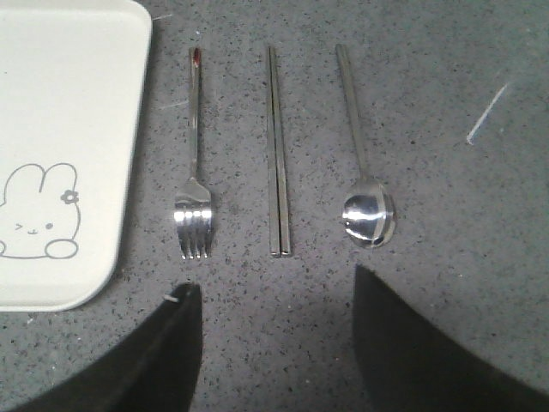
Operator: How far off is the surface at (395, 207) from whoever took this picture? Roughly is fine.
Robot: 30 cm.
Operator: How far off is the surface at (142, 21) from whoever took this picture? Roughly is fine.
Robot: 37 cm.
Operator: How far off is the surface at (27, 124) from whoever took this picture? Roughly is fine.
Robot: 32 cm.
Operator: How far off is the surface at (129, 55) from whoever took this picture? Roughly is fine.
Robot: 35 cm.
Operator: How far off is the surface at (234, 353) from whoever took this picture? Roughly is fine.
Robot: 25 cm.
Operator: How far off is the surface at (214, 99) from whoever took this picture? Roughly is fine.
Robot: 34 cm.
